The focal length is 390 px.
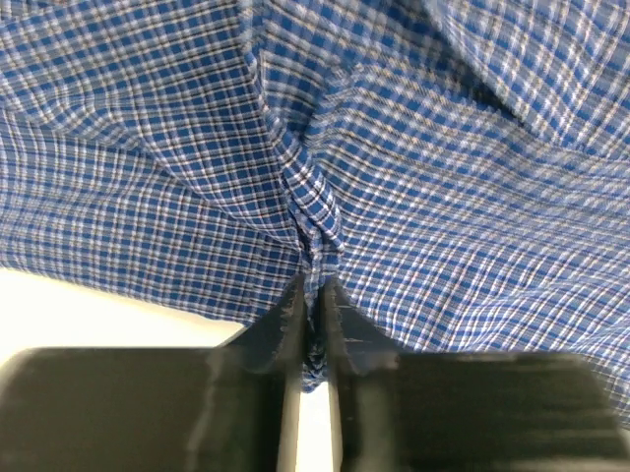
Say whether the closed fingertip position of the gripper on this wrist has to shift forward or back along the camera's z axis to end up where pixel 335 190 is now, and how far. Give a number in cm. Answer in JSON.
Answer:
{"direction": "forward", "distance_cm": 3.0}

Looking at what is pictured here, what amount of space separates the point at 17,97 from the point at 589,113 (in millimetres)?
258

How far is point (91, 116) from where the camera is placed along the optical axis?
0.174m

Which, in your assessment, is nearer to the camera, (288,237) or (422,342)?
(422,342)

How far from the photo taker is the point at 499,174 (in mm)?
179

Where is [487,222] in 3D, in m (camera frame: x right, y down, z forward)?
(0.083, -0.008, 0.188)

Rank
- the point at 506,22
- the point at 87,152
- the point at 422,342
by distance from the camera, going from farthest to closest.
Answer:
the point at 87,152, the point at 506,22, the point at 422,342

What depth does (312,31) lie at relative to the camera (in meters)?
0.160

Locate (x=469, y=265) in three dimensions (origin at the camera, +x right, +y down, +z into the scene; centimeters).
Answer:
(7.4, 1.3, 18.9)

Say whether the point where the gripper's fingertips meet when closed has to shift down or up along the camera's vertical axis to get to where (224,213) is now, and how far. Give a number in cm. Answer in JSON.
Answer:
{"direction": "up", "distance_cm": 3.0}

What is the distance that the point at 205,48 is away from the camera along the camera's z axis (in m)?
0.162

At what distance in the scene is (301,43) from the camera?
16.2 cm

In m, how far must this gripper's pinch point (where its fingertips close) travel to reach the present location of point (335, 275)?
0.039

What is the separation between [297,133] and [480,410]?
0.490 ft

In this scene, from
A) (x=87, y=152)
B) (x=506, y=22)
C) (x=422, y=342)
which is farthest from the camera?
(x=87, y=152)

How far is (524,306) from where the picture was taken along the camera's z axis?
195 millimetres

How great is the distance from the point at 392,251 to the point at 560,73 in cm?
10.8

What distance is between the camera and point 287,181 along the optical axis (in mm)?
174

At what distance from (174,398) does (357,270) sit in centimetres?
14.3

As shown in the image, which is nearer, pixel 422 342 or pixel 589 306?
pixel 422 342

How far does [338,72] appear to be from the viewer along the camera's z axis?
0.547 feet

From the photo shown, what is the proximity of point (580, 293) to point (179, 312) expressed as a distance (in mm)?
209

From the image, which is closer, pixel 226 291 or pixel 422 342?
pixel 422 342

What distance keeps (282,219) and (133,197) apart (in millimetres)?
76

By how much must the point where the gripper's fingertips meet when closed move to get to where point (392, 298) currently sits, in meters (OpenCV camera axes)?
(0.038, 0.012, 0.041)

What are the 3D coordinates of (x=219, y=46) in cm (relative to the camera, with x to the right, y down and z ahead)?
(-4.2, -8.1, 16.1)

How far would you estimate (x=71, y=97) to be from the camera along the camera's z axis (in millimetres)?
174
